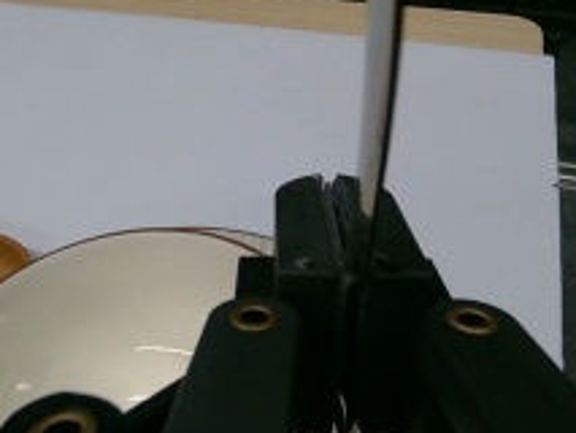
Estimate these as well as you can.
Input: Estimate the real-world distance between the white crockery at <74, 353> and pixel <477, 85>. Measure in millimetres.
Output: 286 mm
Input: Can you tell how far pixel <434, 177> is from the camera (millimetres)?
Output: 306 mm
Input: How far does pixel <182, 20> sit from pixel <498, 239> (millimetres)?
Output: 291 mm
